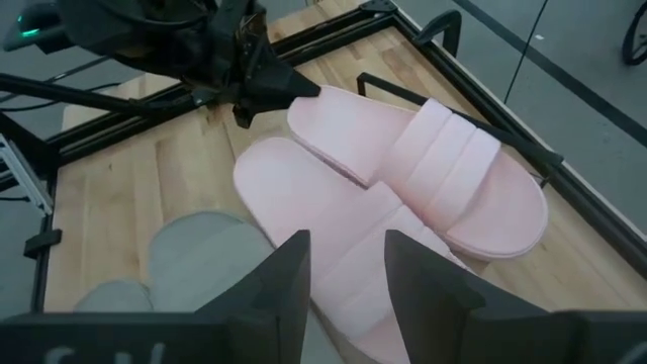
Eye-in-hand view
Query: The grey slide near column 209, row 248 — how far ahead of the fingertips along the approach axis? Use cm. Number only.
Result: 13.9
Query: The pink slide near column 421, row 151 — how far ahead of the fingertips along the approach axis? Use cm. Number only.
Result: 14.7
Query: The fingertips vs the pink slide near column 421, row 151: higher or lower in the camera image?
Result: lower
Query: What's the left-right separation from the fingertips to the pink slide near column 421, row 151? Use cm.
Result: right 6.5
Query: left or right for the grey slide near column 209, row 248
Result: left
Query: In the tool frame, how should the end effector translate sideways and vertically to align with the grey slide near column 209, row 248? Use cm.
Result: left 10.3 / down 8.9
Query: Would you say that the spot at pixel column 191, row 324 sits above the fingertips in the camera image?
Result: no
